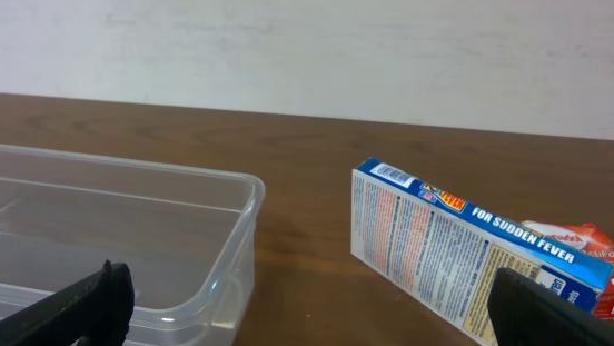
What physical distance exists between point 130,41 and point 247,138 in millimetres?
269

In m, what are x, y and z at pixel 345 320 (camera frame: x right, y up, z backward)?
(0.030, -0.115, -0.283)

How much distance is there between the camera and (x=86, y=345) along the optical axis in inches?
3.28

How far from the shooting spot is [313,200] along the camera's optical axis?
1.359ft

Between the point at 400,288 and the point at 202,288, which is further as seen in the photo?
the point at 400,288

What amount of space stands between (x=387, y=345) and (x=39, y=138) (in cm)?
55.8

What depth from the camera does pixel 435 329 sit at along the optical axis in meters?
0.278

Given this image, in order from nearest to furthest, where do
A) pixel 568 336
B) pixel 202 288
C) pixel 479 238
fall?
pixel 568 336 → pixel 202 288 → pixel 479 238

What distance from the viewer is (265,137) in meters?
0.547

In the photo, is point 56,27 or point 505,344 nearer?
point 505,344

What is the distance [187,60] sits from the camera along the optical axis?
59.8cm

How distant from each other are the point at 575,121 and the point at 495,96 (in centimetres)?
13.3

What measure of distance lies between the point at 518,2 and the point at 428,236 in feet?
1.347

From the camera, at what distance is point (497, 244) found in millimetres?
221

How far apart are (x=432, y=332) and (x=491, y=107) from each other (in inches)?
16.21

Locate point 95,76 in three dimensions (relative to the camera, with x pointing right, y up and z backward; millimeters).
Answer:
(-379, 173, -640)

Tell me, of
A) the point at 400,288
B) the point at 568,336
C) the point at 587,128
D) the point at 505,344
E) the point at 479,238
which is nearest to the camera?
the point at 568,336

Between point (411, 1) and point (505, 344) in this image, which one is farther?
point (411, 1)

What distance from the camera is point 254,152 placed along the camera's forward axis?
0.506 meters

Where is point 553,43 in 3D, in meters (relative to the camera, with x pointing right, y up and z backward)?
(0.351, 0.184, -0.501)

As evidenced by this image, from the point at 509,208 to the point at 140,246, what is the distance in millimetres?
389

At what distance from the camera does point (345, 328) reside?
278 millimetres

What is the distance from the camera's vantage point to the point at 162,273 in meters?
0.314
